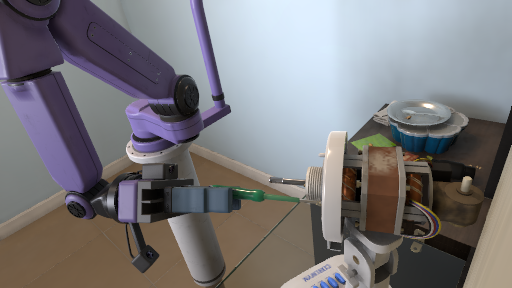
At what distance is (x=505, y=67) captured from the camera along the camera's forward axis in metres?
0.91

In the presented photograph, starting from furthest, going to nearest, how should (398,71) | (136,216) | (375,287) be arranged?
(398,71) > (375,287) > (136,216)

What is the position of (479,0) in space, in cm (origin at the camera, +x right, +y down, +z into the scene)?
(64.3, -41.3, 87.1)

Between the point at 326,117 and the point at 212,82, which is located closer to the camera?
the point at 212,82

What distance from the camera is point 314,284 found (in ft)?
2.01

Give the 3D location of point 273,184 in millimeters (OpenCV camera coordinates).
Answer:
(116, 268, 2003)

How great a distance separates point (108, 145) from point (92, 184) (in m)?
2.19

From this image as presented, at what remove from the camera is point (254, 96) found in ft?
5.65

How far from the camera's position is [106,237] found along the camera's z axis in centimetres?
187.7

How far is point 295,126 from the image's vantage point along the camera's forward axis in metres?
1.62

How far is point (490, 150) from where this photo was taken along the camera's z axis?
87.6 centimetres

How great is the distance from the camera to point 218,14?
1.59 meters

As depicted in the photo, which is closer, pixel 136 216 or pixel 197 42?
pixel 136 216

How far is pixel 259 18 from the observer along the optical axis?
1.43 m

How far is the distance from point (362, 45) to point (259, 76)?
1.966 feet

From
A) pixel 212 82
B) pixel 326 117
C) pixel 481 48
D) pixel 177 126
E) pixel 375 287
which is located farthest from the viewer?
pixel 326 117

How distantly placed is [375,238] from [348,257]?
0.247 ft

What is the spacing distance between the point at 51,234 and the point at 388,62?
7.245 feet

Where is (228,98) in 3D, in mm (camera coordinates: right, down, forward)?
(-172, -285, 1894)

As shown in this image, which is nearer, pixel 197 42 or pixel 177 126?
pixel 177 126

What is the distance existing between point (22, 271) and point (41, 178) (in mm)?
624

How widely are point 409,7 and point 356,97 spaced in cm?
39.4

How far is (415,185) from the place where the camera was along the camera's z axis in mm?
299
